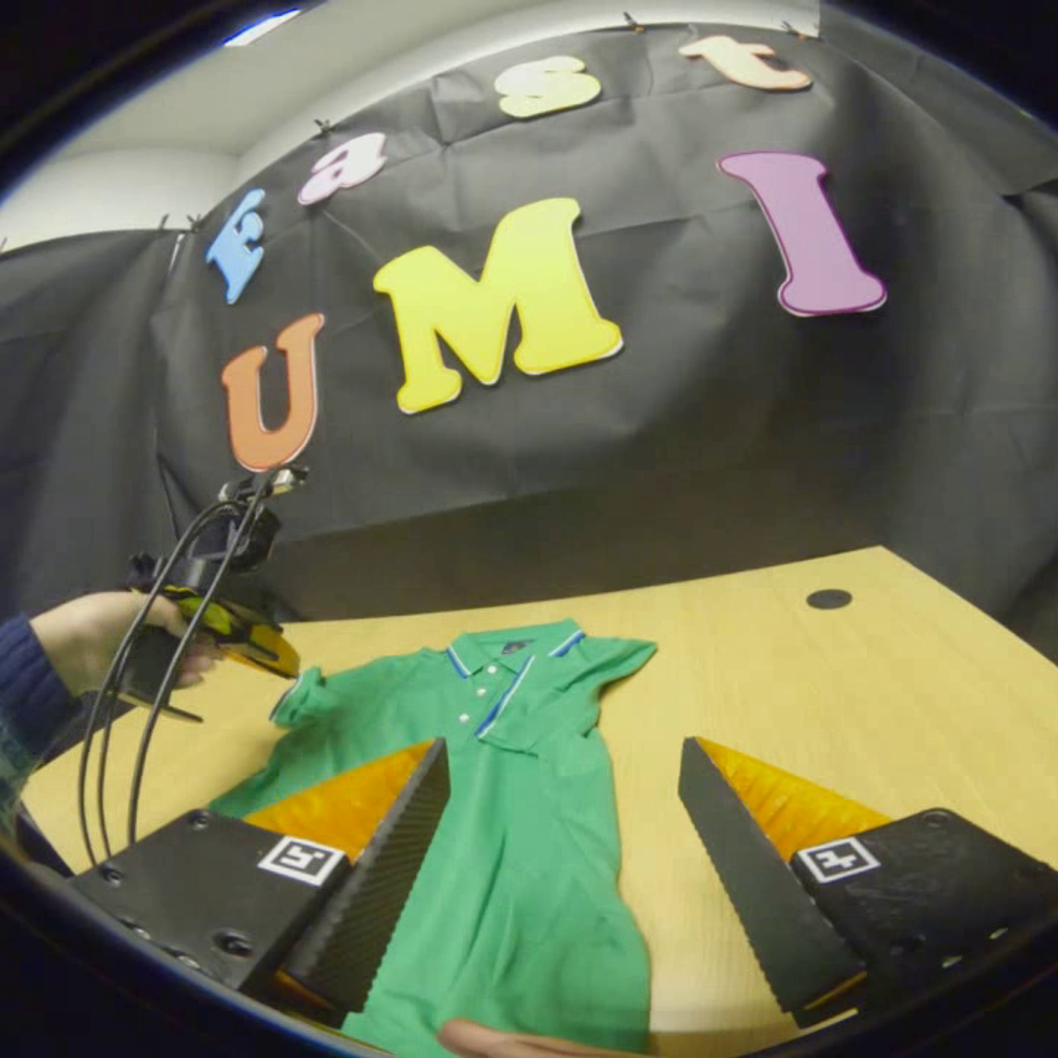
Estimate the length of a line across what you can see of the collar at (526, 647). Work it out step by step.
True size: about 15.2 cm
Endpoints: (449, 658), (578, 641)
Apparent size = sqrt((578 - 449)^2 + (658 - 641)^2) = 130 px
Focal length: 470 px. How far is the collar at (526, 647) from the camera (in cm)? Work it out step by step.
Depth = focal length * true size / apparent size = 470 * 15.2 / 130 = 55.0 cm
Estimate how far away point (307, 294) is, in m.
0.665
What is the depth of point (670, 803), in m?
0.256
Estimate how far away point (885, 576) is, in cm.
46.8
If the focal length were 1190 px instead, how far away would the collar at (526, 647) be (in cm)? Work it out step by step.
Depth = focal length * true size / apparent size = 1190 * 15.2 / 130 = 139.1 cm
